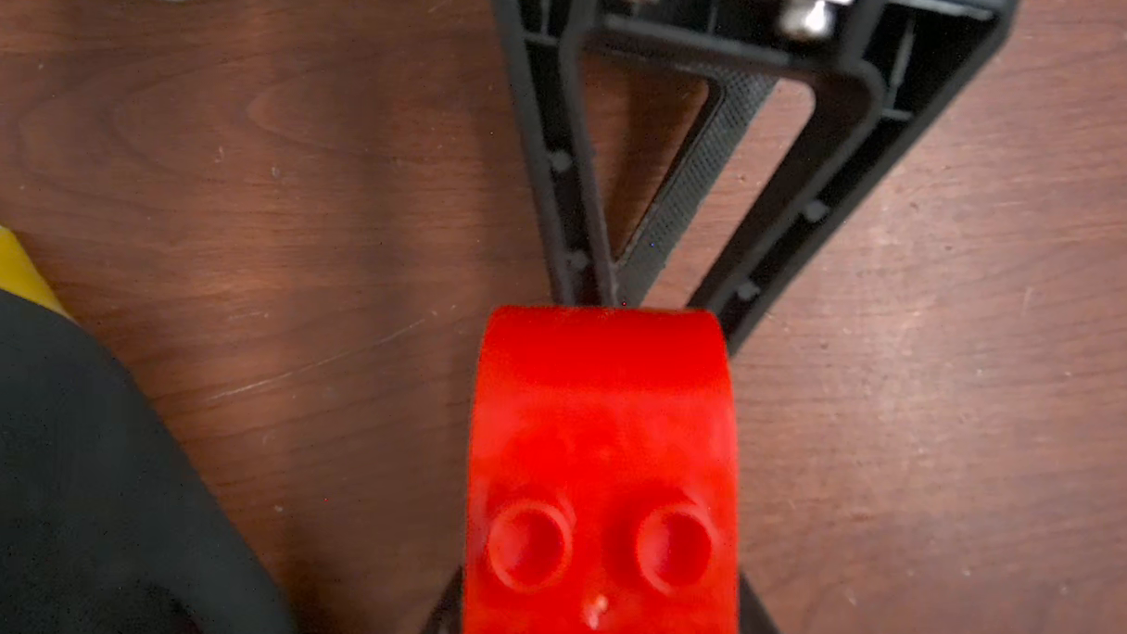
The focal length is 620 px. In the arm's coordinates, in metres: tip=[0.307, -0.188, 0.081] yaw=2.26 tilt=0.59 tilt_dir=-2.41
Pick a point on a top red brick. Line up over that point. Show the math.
Top red brick: pixel (598, 471)
Going straight down, the gripper lands at: (602, 578)
Offset right in the picture ≈ 0.000 m
Offset up in the picture ≈ 0.021 m
Picture right, in the arm's axes = (cos(yaw), sin(yaw)) = (cos(2.26), sin(2.26)) = (-0.636, 0.772)
Picture up, in the arm's axes = (-sin(yaw), cos(yaw)) = (-0.772, -0.636)
Move = offset right * picture right + offset up * picture up = 0.000 * (-0.636, 0.772) + 0.021 * (-0.772, -0.636) = (-0.016, -0.013) m
Target = tip + move = (0.307, -0.188) + (-0.016, -0.013) = (0.291, -0.201) m
Distance to move = sqrt((-0.016)^2 + (-0.013)^2) = 0.021 m
Lined up already (within 0.02 m)? 0.021 >= 0.02, so no
